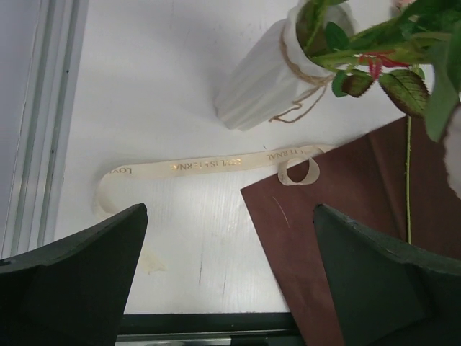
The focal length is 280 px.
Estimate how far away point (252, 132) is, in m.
0.466
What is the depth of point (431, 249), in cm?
56.1
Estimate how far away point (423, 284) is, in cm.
6.4
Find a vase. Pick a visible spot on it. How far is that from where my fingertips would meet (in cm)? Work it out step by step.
Where the fingertips would meet: at (229, 210), depth ≈ 14.9 cm
Vase: at (266, 86), depth ≈ 28.3 cm
Ahead = object depth - fingertip depth = 28.3 - 14.9 = 13.4 cm
Right of the fingertips ≈ 3.6 cm
Down from the fingertips ≈ -10.9 cm
Distance = sqrt(ahead^2 + right^2 + down^2) = sqrt(13.4^2 + 3.6^2 + (-10.9)^2) = 17.6 cm
